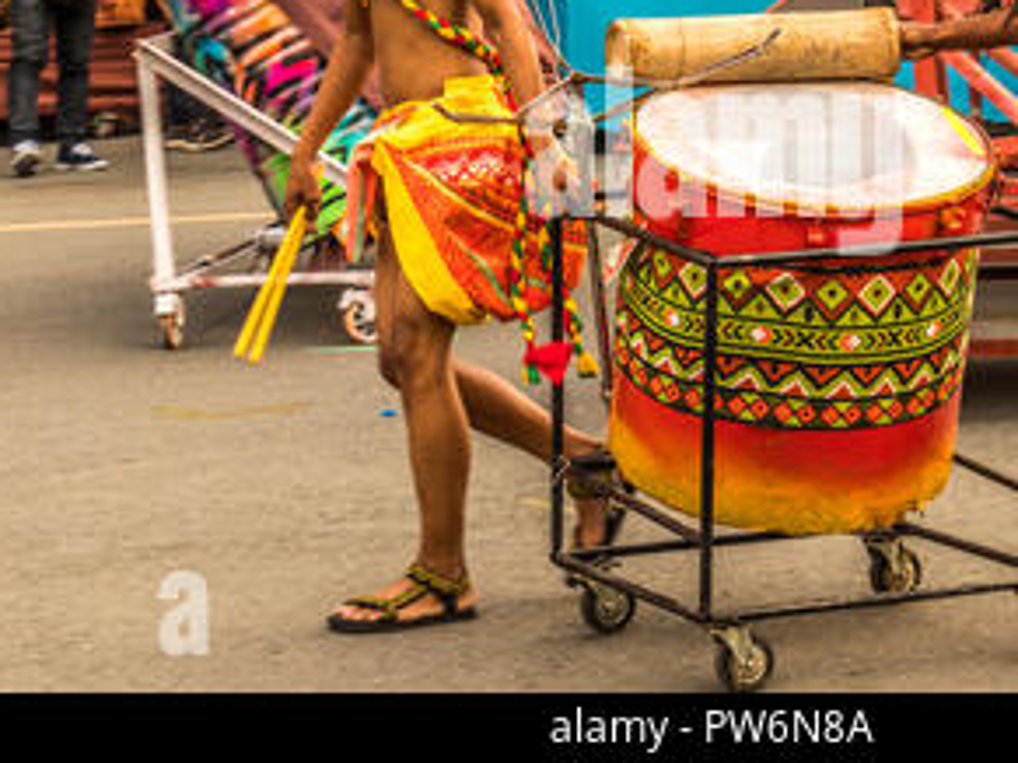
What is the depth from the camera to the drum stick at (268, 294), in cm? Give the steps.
Opposite edges: (308, 207), (244, 360)
Actual size across the view ≈ 37.4 cm
Size in the image = sqrt((308 - 244)^2 + (360 - 207)^2) = 166 px
Focal length ≈ 2600 px
Depth = focal length * actual size / size in the image = 2600 * 37.4 / 166 = 585.8 cm
